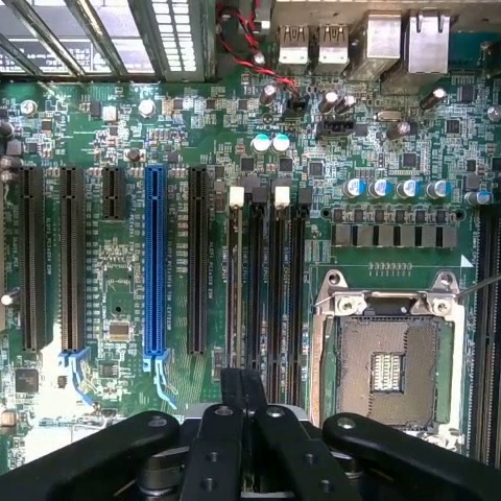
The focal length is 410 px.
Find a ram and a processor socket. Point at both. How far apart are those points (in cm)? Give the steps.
Ram: at (238, 282), depth ~ 20.3 cm
Processor socket: at (392, 366), depth ~ 20.5 cm
Offset in the image plane ~ 8.9 cm
Depth offset = 20.5 - 20.3 = 0.2 cm
Distance = sqrt(offset in the image plane**2 + depth offset**2) = sqrt(8.9**2 + 0.2**2) = 8.9 cm
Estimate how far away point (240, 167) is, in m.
0.202
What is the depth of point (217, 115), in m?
0.201
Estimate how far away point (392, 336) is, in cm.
20.4
